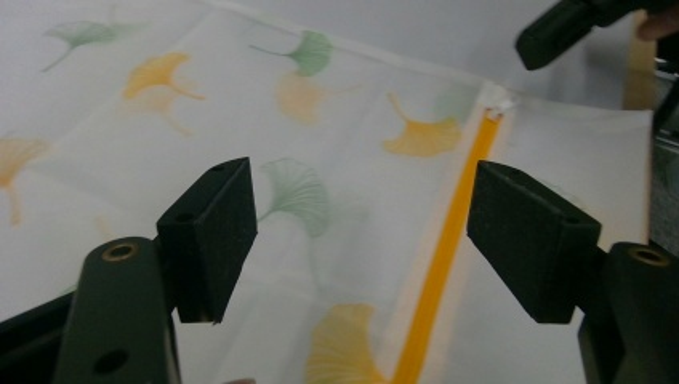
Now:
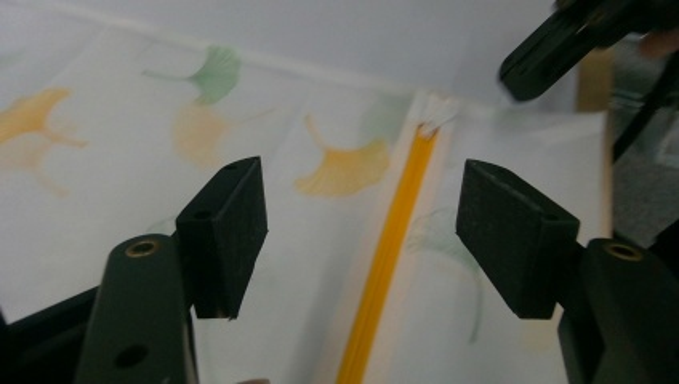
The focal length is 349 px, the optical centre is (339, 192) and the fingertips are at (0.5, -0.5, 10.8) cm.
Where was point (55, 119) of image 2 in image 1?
[178, 76]
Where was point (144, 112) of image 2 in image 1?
[251, 78]
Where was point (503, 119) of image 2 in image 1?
[559, 111]
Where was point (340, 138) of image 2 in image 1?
[418, 113]
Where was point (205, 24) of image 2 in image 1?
[300, 13]
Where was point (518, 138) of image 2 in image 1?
[572, 128]
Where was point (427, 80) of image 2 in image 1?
[492, 73]
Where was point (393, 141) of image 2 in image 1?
[463, 120]
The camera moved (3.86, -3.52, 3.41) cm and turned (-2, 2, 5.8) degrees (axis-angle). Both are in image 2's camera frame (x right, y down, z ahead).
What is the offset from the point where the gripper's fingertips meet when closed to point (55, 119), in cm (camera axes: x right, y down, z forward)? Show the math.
Same point in image 1: (178, 76)
Lens distortion: small
Corrected for the turn = (178, 76) rotated by (2, -2, -5.8) degrees = (149, 78)
Shift in x = 149 − 55 = 94 px
Pixels from centre = 149 − 339 = -190 px
Depth = (focal length × move right − pixels from centre × move ahead) ÷ shift = (349 × 3.86 − (-190) × 3.41) ÷ 94 = (1347.14 − (-647.9)) ÷ 94 = 1995.04 ÷ 94 = 21.2 cm
Right of the camera ≈ -17.5 cm
Down from the camera ≈ -4.5 cm
Offset = (right, down, depth) − fingertips = (-17.5, -4.5, 21.2) − (0.5, -0.5, 10.8) = (-18.0, -4.0, 10.4) cm
Between the fingers? no
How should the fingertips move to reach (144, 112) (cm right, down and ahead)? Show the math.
Same point in image 1: (251, 78)
Lens distortion: small
Corrected for the turn = (251, 78) rotated by (2, -2, -5.8) degrees = (225, 74)
Shift in x = 225 − 144 = 81 px
Pixels from centre = 225 − 339 = -114 px
Depth = (focal length × move right − pixels from centre × move ahead) ÷ shift = (349 × 3.86 − (-114) × 3.41) ÷ 81 = (1347.14 − (-388.74)) ÷ 81 = 1735.88 ÷ 81 = 21.4 cm
Right of the camera = (x − centre x) × depth ÷ focal length = (144 − 339) × 21.4 ÷ 349 = -12.0 cm
Down from the camera = (y − centre y) × depth ÷ focal length = (112 − 192) × 21.4 ÷ 349 = -4.9 cm
Offset = (right, down, depth) − fingertips = (-12.0, -4.9, 21.4) − (0.5, -0.5, 10.8) = (-12.5, -4.4, 10.6) cm
Between the fingers? no
